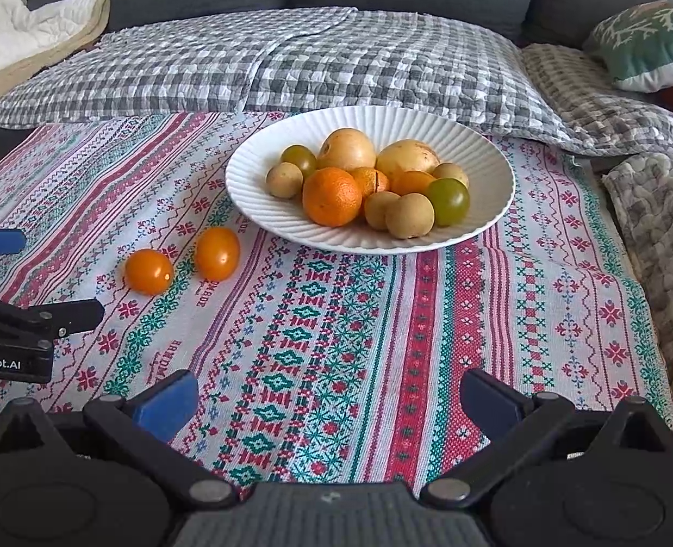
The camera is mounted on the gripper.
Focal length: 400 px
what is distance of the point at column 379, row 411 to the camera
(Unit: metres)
The camera is 0.189 m from the point at column 379, row 411.
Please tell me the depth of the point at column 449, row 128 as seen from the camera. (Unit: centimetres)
Maybe 33.4 cm.
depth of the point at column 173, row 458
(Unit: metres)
It's 0.063 m away.
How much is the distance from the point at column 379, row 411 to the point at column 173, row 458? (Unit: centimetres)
Looks like 14.0 cm.
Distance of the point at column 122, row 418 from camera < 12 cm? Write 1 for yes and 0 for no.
1
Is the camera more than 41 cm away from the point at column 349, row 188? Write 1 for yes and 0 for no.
0
